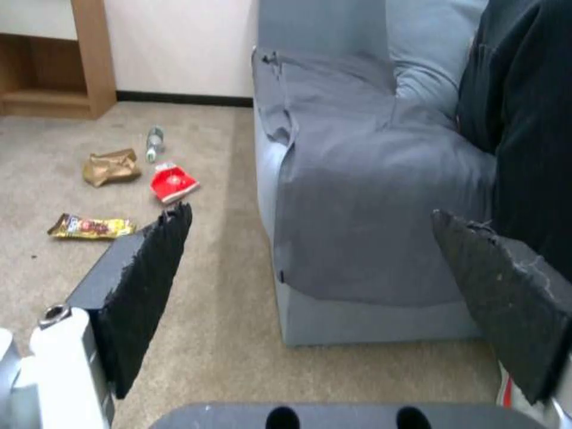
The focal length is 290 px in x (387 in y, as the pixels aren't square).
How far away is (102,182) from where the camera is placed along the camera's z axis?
96.7 cm

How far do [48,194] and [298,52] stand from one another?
3.104 ft

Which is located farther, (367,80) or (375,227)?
(367,80)

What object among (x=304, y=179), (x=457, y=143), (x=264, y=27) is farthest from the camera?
(x=264, y=27)

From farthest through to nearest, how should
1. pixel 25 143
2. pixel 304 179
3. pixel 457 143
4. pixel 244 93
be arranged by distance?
pixel 244 93, pixel 25 143, pixel 457 143, pixel 304 179

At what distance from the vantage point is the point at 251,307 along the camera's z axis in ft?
2.13

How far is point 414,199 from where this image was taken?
1.399 ft

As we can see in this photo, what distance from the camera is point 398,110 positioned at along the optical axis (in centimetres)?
62.3

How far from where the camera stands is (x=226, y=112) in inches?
67.72

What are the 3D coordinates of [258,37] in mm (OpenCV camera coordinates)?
(-151, -727, 1568)

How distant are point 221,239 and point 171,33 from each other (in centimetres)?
125.8

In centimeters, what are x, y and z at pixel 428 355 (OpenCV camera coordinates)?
(29.0, 21.4, 58.9)

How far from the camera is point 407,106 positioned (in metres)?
0.65

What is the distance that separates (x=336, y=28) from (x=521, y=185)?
138.2 cm

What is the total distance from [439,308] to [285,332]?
0.30m

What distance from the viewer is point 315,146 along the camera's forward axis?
1.395 ft

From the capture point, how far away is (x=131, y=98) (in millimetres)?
1723

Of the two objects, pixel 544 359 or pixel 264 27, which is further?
pixel 264 27

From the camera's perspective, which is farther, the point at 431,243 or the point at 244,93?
the point at 244,93

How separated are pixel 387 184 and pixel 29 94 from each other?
1.77 meters

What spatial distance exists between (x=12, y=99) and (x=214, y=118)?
3.041 feet

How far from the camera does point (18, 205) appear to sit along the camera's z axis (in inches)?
33.25

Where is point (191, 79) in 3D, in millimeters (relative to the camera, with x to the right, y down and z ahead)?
(-573, -615, 1740)
